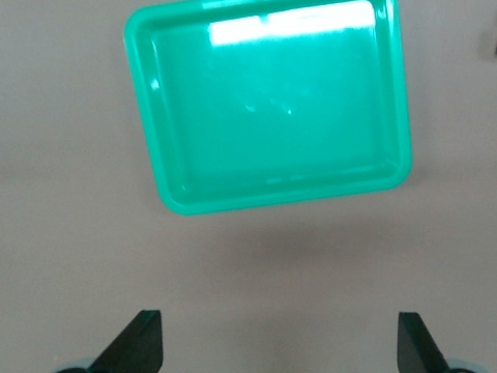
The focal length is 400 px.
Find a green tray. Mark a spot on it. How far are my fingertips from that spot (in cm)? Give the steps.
Where the fingertips would meet: at (281, 321), depth ≈ 16.4 cm
Green tray: at (272, 94), depth ≈ 52.3 cm
Forward = object depth − fingertip depth = 52.3 − 16.4 = 35.9 cm
Right of the fingertips ≈ -3.4 cm
Down from the fingertips ≈ -15.9 cm
Straight-line distance = √(forward² + right² + down²) = √(35.9² + (-3.4)² + (-15.9)²) = 39.4 cm
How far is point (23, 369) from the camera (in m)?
0.62
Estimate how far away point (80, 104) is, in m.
0.53
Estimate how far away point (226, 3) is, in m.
0.48
